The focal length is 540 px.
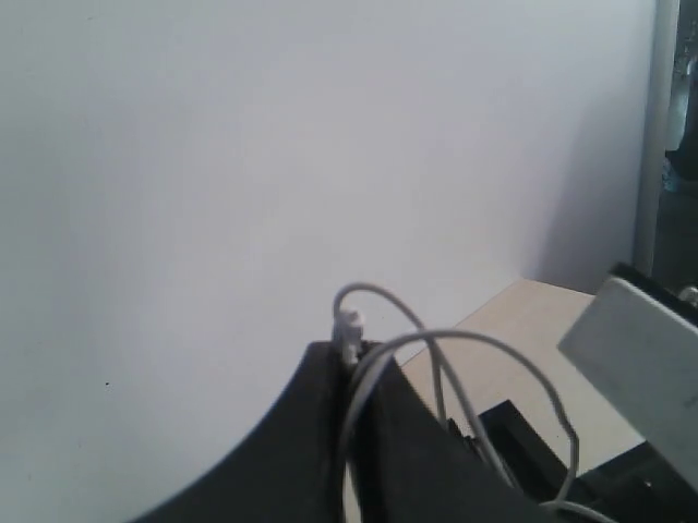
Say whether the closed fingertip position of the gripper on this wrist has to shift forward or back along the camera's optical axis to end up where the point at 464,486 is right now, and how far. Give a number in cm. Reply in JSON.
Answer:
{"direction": "back", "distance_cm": 5.3}

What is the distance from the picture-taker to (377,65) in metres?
0.520

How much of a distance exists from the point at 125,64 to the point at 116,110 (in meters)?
0.030

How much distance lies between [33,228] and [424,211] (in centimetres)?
40.7

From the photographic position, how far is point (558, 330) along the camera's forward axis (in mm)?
690

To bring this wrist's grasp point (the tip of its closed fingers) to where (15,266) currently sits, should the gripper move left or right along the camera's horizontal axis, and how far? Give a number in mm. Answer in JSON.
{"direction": "left", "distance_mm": 203}

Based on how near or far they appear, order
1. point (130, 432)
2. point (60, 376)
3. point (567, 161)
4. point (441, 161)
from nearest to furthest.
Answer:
point (60, 376) < point (130, 432) < point (441, 161) < point (567, 161)

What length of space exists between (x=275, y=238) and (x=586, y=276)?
2.552 feet

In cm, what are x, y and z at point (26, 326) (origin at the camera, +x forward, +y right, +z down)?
(34.2, -20.2, 5.6)

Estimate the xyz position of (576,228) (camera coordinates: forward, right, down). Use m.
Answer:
(0.964, 0.410, -0.016)

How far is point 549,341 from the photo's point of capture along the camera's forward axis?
2.201 ft

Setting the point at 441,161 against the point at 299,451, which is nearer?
the point at 299,451

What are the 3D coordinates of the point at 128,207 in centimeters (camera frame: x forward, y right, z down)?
(37.1, -15.0, -2.0)

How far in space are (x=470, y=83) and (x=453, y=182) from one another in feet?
0.388

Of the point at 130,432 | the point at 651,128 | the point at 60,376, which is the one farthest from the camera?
the point at 651,128

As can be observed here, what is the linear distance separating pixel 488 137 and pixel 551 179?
21.7 centimetres

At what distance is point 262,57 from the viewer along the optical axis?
0.424 metres

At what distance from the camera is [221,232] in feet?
1.409

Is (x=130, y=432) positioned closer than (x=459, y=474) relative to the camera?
No

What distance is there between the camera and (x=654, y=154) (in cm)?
115.4

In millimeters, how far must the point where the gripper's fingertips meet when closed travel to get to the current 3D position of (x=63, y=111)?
294

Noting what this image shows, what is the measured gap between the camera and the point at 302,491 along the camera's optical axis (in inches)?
2.50

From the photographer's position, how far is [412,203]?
0.604m

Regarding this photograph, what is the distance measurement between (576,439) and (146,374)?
38.3 cm

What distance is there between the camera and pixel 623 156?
3.509 feet

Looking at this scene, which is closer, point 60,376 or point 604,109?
point 60,376

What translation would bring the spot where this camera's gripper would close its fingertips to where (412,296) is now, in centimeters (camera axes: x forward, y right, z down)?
(52.0, 7.7, 3.9)
